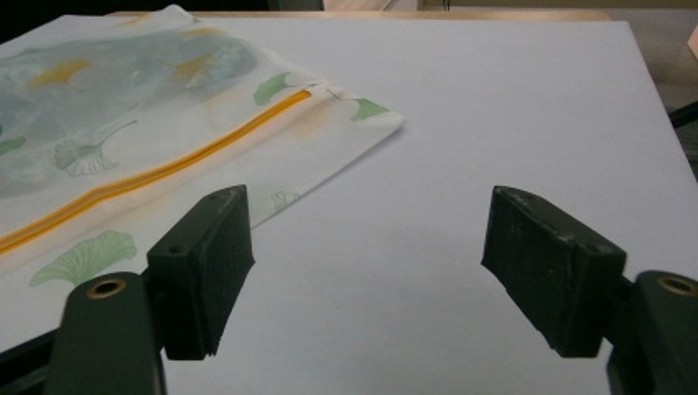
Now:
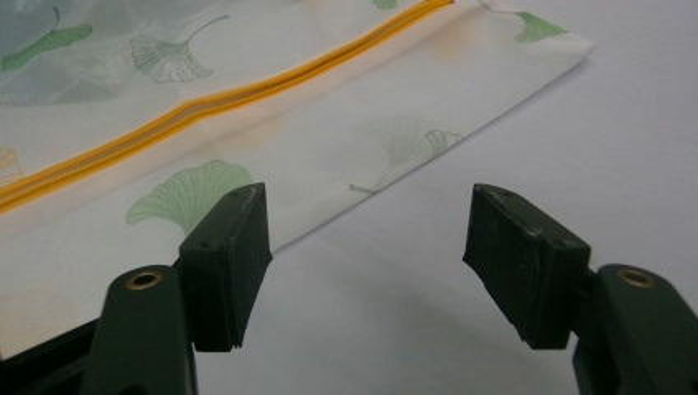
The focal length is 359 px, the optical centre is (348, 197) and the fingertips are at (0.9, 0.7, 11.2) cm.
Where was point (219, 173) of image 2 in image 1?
[110, 241]
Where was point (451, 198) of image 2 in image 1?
[301, 242]
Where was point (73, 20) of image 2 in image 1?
[13, 134]
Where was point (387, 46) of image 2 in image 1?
[256, 134]
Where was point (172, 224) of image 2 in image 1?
[67, 283]
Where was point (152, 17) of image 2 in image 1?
[79, 126]
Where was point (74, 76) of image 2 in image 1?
[8, 177]
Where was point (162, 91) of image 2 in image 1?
[75, 182]
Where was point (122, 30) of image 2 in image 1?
[51, 138]
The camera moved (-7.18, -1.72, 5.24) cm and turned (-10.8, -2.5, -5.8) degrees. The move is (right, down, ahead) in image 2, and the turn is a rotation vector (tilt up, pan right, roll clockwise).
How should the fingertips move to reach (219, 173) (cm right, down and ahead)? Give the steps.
Same point in image 1: (110, 241)
Lens distortion: small
Without the rotation = (110, 241) rotated by (10.8, 2.5, 5.8) degrees = (132, 150)
Disparity in x = 132 - 219 = -87 px
Pixels from centre = 132 - 348 = -216 px
Depth = (focal length * move right - pixels from centre * move ahead) / disparity = (359 * (-7.18) - (-216) * 5.24) / (-87) = (-2577.62 - (-1131.84)) / (-87) = -1445.78 / (-87) = 16.6 cm
Right of the camera = (x - centre x) * depth / focal length = (219 - 348) * 16.6 / 359 = -6.0 cm
Down from the camera = (y - centre y) * depth / focal length = (173 - 197) * 16.6 / 359 = -1.1 cm
Offset = (right, down, depth) - fingertips = (-6.0, -1.1, 16.6) - (0.9, 0.7, 11.2) = (-6.9, -1.8, 5.4) cm
Between the fingers? no
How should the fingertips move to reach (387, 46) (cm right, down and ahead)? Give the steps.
Same point in image 1: (256, 134)
Lens distortion: small
Without the rotation = (256, 134) rotated by (10.8, 2.5, 5.8) degrees = (279, 53)
Disparity in x = 279 - 387 = -108 px
Pixels from centre = 279 - 348 = -69 px
Depth = (focal length * move right - pixels from centre * move ahead) / disparity = (359 * (-7.18) - (-69) * 5.24) / (-108) = (-2577.62 - (-361.56)) / (-108) = -2216.06 / (-108) = 20.5 cm
Right of the camera = (x - centre x) * depth / focal length = (387 - 348) * 20.5 / 359 = 2.2 cm
Down from the camera = (y - centre y) * depth / focal length = (46 - 197) * 20.5 / 359 = -8.6 cm
Offset = (right, down, depth) - fingertips = (2.2, -8.6, 20.5) - (0.9, 0.7, 11.2) = (1.3, -9.3, 9.3) cm
Between the fingers? no
